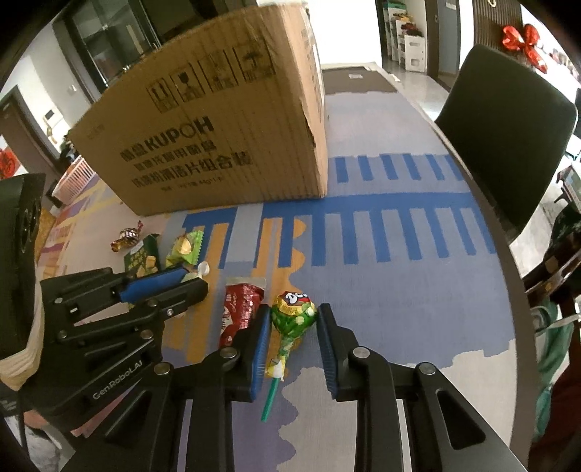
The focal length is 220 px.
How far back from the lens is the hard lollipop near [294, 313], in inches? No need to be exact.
4 in
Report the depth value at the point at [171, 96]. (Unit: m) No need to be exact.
0.10 m
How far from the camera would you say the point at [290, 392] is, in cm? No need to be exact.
11 cm
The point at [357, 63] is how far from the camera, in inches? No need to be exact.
16 in
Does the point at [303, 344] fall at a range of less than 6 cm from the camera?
No
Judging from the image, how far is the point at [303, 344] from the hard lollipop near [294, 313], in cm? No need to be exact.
4 cm
